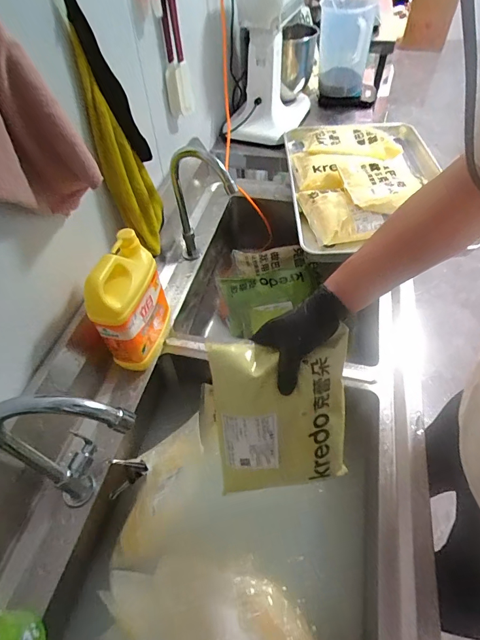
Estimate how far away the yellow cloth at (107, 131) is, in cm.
63.6
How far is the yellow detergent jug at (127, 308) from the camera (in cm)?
61.8
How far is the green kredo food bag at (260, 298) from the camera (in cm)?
96.5
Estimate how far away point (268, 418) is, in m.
0.507
